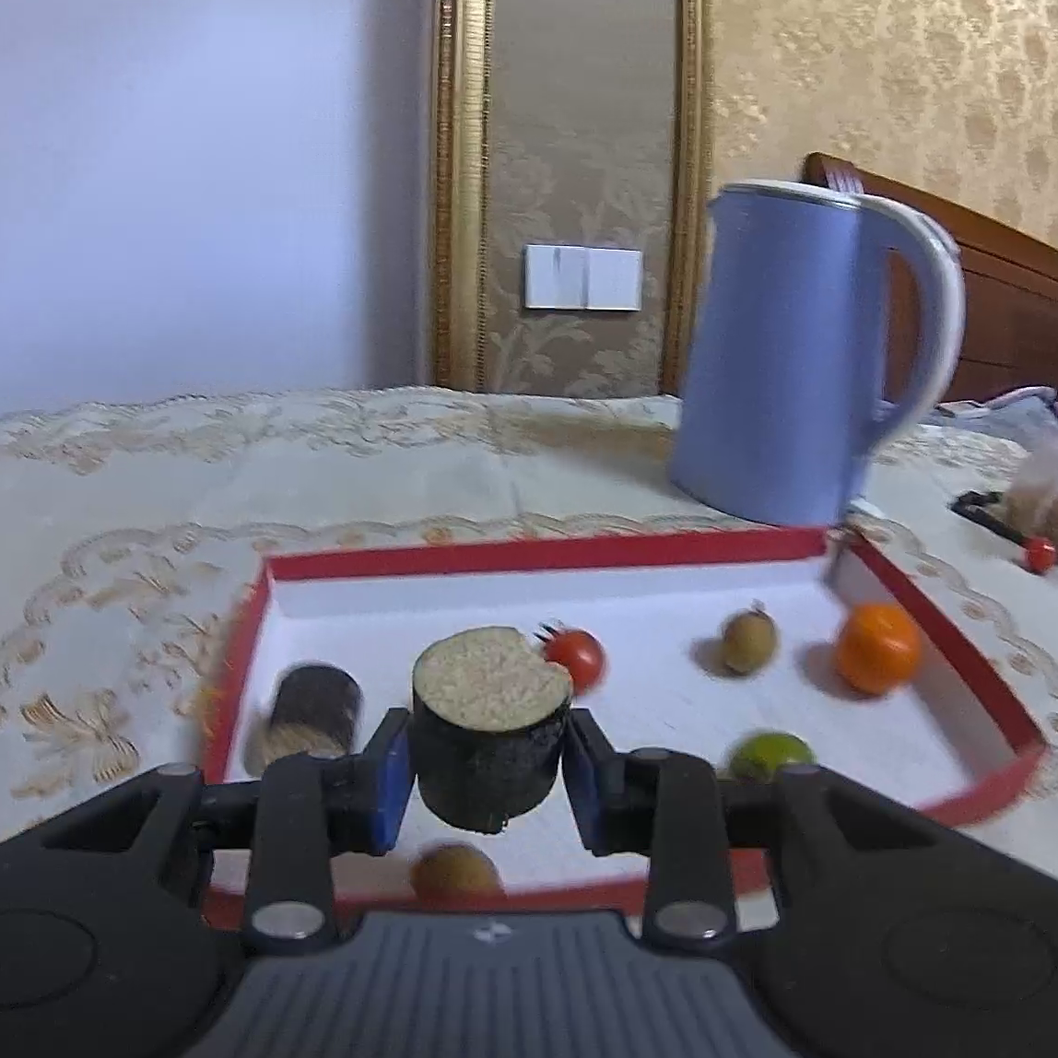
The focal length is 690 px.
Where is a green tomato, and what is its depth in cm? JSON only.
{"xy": [764, 753], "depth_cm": 21.7}
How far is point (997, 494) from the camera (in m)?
0.50
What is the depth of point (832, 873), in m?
0.06
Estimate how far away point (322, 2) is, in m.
0.71
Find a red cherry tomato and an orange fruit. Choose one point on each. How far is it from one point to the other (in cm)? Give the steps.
Red cherry tomato: pixel (584, 649), depth ≈ 28.4 cm
Orange fruit: pixel (876, 653), depth ≈ 27.5 cm
Difference in the image plane ≈ 13.6 cm
Depth difference = 28.4 - 27.5 = 0.9 cm
Straight-line distance = √(difference in the image plane² + depth difference²) = √(13.6² + 0.9²) = 13.6 cm
